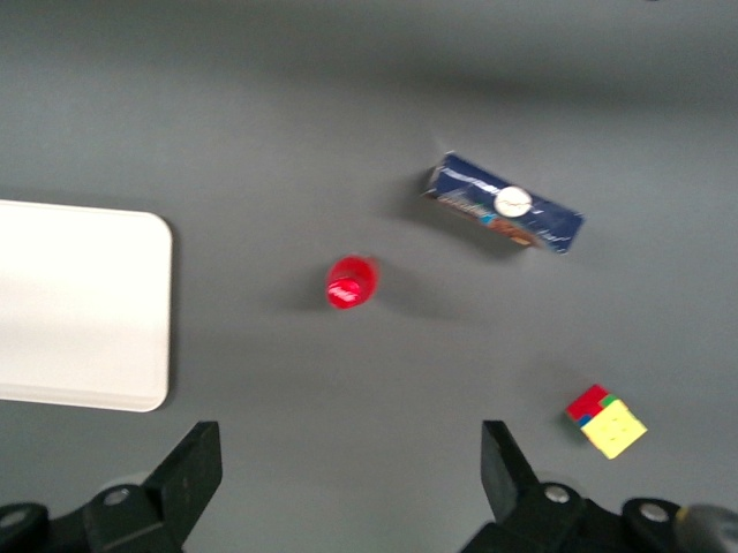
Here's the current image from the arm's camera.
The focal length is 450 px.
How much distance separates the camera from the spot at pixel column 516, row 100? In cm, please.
Close to 54.7 cm.
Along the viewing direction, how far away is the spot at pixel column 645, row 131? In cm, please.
Approximately 54.9 cm.
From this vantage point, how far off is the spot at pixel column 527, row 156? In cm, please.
I'd say 55.5 cm.
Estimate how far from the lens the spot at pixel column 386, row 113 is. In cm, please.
Roughly 55.2 cm from the viewpoint.
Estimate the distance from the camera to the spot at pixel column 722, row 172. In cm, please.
55.4 cm, roughly.
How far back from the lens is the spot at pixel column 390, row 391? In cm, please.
59.7 cm from the camera.
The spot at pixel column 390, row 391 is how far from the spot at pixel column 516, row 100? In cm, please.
It's about 40.6 cm.
